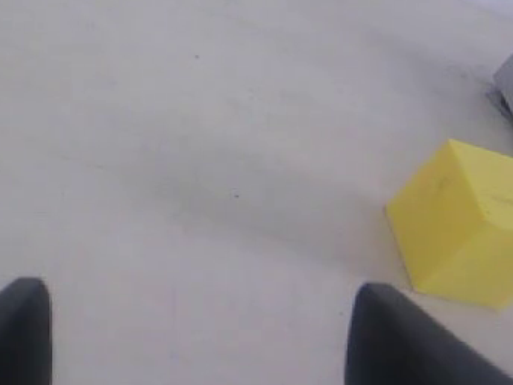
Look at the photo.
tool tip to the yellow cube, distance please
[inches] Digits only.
10.5
